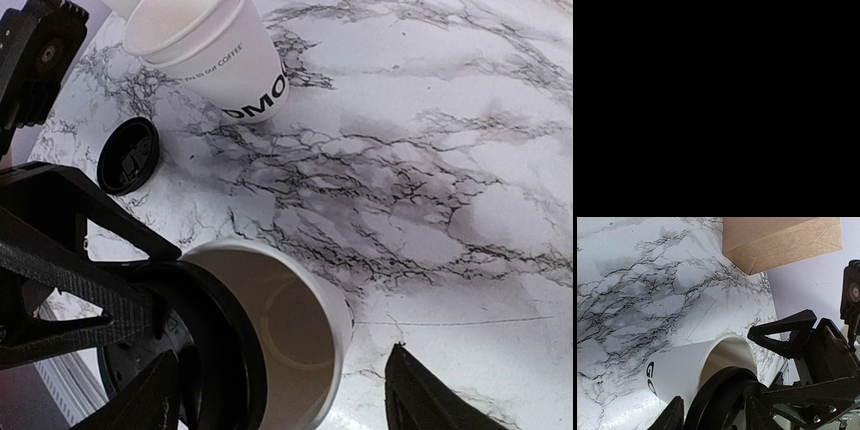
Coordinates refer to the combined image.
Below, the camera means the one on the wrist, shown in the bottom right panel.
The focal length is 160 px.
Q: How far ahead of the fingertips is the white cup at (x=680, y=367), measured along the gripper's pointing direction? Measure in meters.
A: 0.03 meters
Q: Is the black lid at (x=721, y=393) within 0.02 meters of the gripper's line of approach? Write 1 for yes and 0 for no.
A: 1
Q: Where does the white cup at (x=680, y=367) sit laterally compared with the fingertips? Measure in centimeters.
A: left: 3 centimeters
